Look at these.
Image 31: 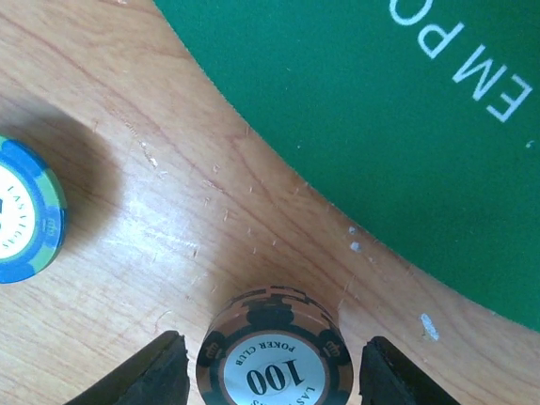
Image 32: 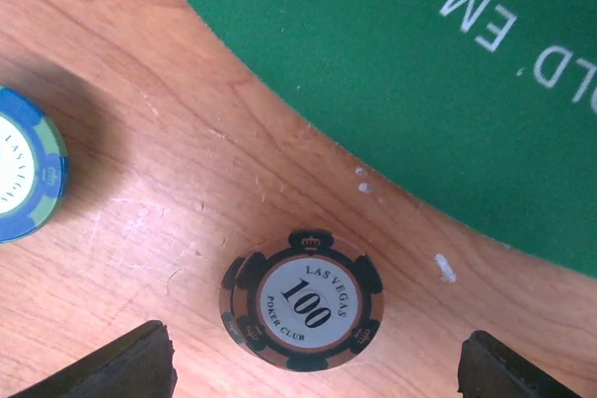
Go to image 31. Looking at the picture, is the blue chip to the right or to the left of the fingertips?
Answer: Left.
